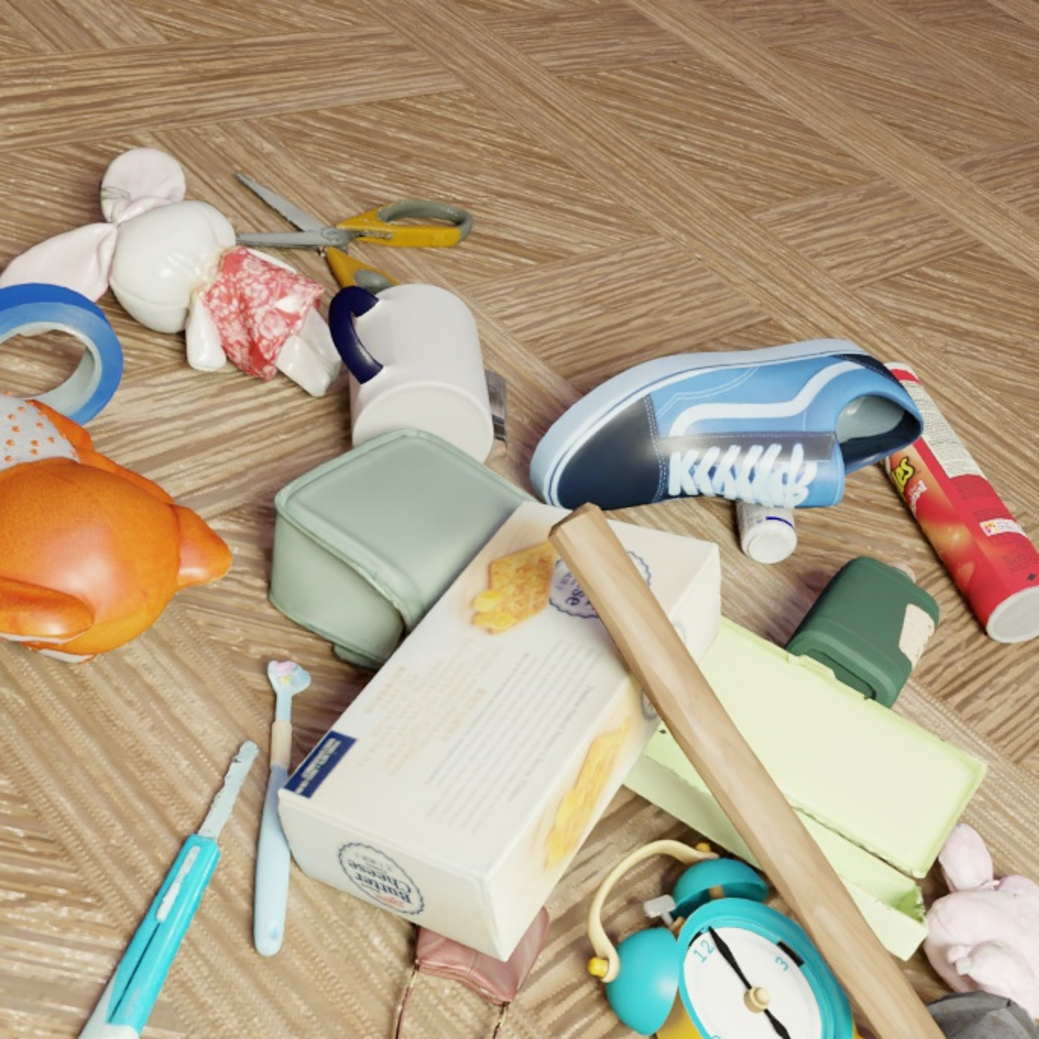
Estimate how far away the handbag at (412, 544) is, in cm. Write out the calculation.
Edge pixels: (451, 445), (292, 621)
True size across the line of sight ≈ 12.0 cm
Size in pixels = √((451 − 292)² + (621 − 445)²) = 237 px
Focal length ≈ 1390 px
Distance from the camera = focal length × true size / size in pixels = 1390 × 12.0 / 237 = 70.4 cm
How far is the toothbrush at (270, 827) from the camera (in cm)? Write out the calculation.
Edge pixels: (289, 660), (270, 956)
True size across the line of sight ≈ 13.0 cm
Size in pixels = √((289 − 270)² + (956 − 660)²) = 297 px
Distance from the camera = focal length × true size / size in pixels = 1390 × 13.0 / 297 = 60.8 cm
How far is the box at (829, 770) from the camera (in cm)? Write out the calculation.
Edge pixels: (634, 763), (925, 937)
True size across the line of sight ≈ 16.3 cm
Size in pixels = √((925 − 634)² + (937 − 763)²) = 339 px
Distance from the camera = focal length × true size / size in pixels = 1390 × 16.3 / 339 = 66.8 cm
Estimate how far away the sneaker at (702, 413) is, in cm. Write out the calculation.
Edge pixels: (550, 425), (923, 423)
True size across the line of sight ≈ 21.7 cm
Size in pixels = √((923 − 550)² + (425 − 423)²) = 373 px
Distance from the camera = focal length × true size / size in pixels = 1390 × 21.7 / 373 = 80.9 cm
